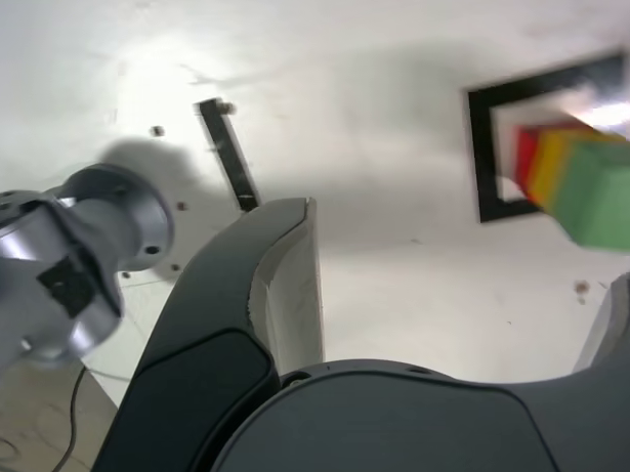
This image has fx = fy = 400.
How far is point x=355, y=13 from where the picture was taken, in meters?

0.260

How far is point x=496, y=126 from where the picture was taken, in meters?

0.282

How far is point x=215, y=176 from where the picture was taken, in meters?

0.333

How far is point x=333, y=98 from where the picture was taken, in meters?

0.289

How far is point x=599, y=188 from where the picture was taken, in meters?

0.182

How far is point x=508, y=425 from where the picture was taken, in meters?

0.051

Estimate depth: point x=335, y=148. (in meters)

0.307

